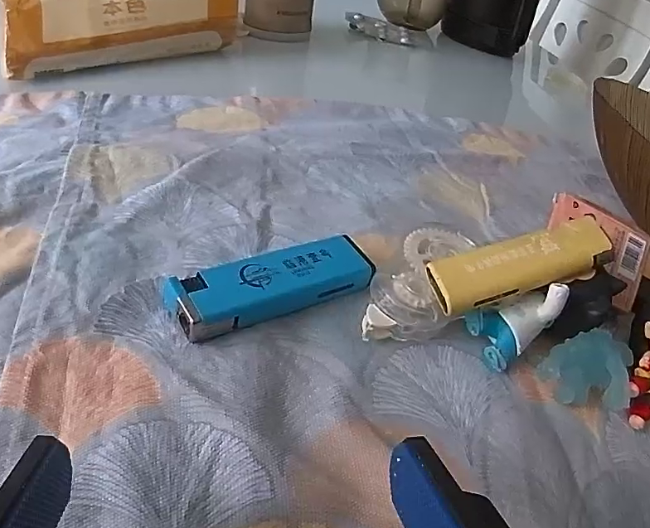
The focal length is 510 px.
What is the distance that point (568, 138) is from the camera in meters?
0.421

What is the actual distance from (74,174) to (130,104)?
9.1 cm

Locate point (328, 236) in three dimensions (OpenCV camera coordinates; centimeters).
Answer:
(0.2, -1.2, 23.0)

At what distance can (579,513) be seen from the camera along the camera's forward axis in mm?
146

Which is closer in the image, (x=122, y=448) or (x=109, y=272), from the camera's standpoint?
(x=122, y=448)

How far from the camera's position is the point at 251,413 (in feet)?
0.501

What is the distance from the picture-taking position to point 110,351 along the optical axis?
158 mm

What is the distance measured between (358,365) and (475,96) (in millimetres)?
355

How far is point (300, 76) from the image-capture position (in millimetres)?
388

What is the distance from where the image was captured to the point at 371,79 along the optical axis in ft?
1.360

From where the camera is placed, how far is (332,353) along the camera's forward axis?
0.587ft

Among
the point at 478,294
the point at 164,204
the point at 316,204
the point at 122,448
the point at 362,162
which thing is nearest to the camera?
the point at 122,448

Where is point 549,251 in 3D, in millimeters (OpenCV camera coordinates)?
(88, -6, 185)

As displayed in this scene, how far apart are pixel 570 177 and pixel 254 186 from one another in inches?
9.61

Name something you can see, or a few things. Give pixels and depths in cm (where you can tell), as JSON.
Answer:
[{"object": "tissue pack", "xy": [116, 12], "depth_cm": 33.5}, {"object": "pale blue soft toy", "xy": [584, 373], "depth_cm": 18.0}, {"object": "yellow box", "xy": [514, 265], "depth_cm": 18.4}, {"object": "clear tape roll", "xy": [406, 286]}, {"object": "blue lighter-shaped box", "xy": [269, 286], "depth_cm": 18.1}]

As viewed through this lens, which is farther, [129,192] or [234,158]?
[234,158]

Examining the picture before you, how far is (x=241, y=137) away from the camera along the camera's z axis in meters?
0.287

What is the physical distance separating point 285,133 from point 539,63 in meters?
0.552
